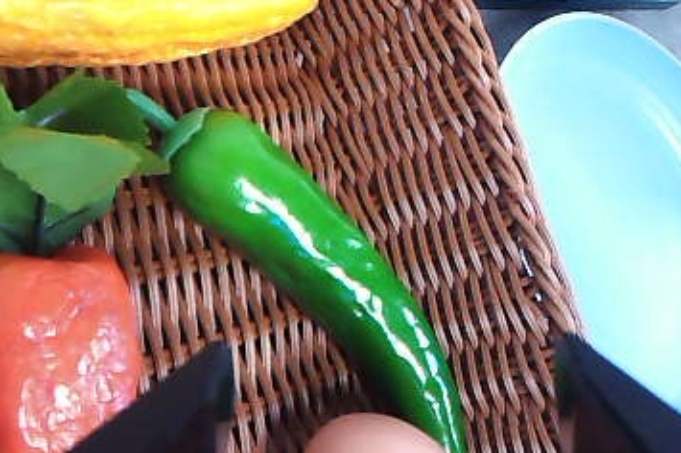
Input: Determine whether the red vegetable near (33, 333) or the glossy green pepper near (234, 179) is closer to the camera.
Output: Comparing how far the red vegetable near (33, 333) and the glossy green pepper near (234, 179) are from the camera, the nearer is the red vegetable.
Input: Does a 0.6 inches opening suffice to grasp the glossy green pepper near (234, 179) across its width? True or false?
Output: false
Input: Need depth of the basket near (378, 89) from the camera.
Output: The camera's distance to the basket near (378, 89) comes out to 11.5 inches.
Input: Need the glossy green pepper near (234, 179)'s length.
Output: The real-world length of the glossy green pepper near (234, 179) comes to approximately 4.6 inches.
